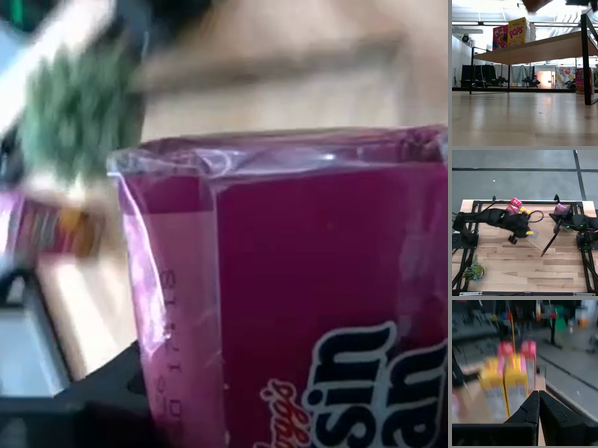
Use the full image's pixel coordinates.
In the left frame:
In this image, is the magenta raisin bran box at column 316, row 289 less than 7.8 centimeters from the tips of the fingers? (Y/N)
Y
